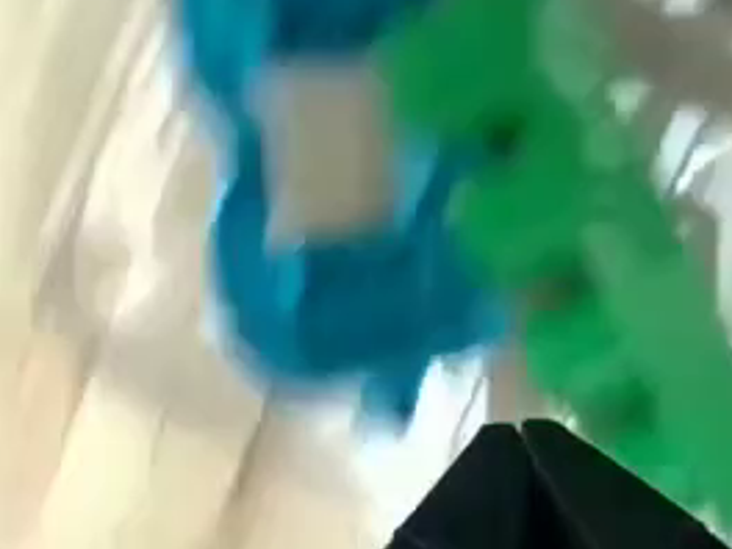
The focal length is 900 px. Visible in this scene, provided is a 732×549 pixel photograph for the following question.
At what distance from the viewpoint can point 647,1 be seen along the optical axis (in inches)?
7.84

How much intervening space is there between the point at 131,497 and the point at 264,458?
0.120ft

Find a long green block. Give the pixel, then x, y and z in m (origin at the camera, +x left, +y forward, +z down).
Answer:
(619,273), at (-0.044, 0.154, 0.000)

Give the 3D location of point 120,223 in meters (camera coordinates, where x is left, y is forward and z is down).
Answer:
(0.059, 0.223, -0.012)

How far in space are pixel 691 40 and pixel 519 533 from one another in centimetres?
15.9

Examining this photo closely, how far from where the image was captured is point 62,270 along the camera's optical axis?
226 mm

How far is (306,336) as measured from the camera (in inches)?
6.87

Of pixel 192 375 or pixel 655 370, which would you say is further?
pixel 192 375

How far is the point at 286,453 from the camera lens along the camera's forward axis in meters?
0.224

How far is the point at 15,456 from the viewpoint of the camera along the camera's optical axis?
0.769 feet

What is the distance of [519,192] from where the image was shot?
0.154 meters

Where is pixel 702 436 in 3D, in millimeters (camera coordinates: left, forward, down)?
(-61, 157, 29)

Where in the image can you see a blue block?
(314, 148)

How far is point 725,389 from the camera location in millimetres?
158

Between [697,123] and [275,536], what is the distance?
0.471 ft

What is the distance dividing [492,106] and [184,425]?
4.68 inches

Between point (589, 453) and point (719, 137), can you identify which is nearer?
point (589, 453)

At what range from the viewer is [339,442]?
0.728 feet

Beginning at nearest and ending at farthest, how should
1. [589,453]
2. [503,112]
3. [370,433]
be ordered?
[589,453], [503,112], [370,433]
